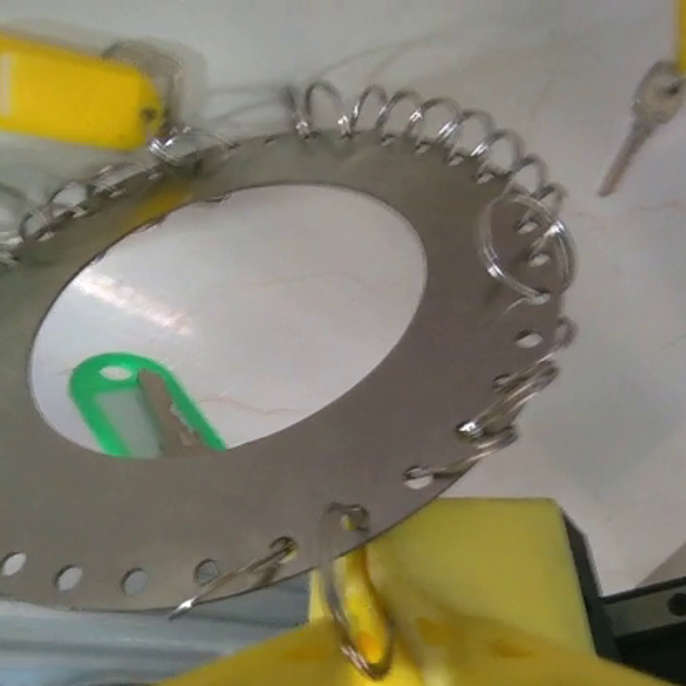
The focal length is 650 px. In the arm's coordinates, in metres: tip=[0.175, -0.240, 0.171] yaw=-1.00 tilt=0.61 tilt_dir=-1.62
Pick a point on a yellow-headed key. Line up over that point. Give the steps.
Yellow-headed key: at (45, 86)
Where the gripper would land: (396, 639)
Error right in the image ≈ -0.013 m
Error up in the image ≈ 0.034 m
Image right, in the arm's axes = (cos(yaw), sin(yaw)) = (cos(-1.00), sin(-1.00)) = (0.540, -0.841)
Image up, in the arm's axes = (-sin(yaw), cos(yaw)) = (0.841, 0.540)
Move = error right · image right + error up · image up = -0.013 · (0.540, -0.841) + 0.034 · (0.841, 0.540) = (0.022, 0.029) m
Goal = tip + move = (0.175, -0.240) + (0.022, 0.029) = (0.197, -0.211) m
Distance to move = √(0.022² + 0.029²) = 0.036 m
Lined up before the move (within 0.02 m)? 0.036 ≥ 0.02, so no
